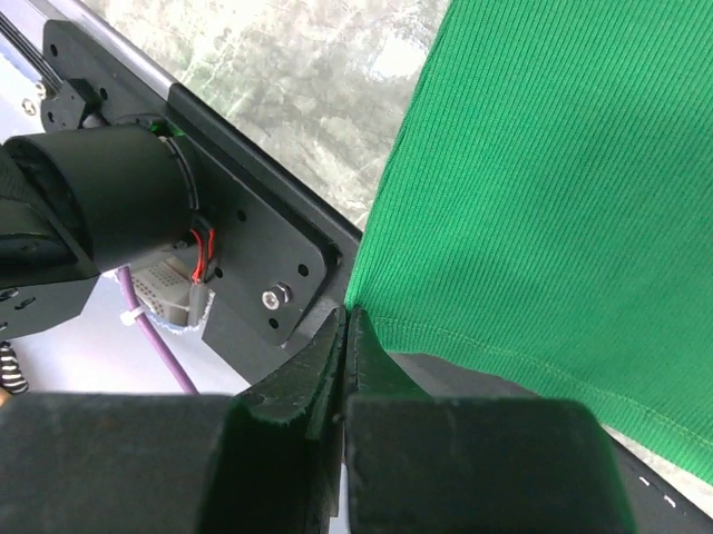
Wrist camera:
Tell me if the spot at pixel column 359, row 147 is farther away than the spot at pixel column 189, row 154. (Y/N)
N
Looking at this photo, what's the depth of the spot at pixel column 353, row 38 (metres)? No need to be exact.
0.16
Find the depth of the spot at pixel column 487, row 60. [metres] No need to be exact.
0.14
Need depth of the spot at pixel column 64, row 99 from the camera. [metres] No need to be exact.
0.23
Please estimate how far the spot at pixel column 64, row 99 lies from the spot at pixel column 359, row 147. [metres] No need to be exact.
0.18
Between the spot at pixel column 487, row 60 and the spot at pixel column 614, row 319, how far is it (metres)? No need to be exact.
0.10
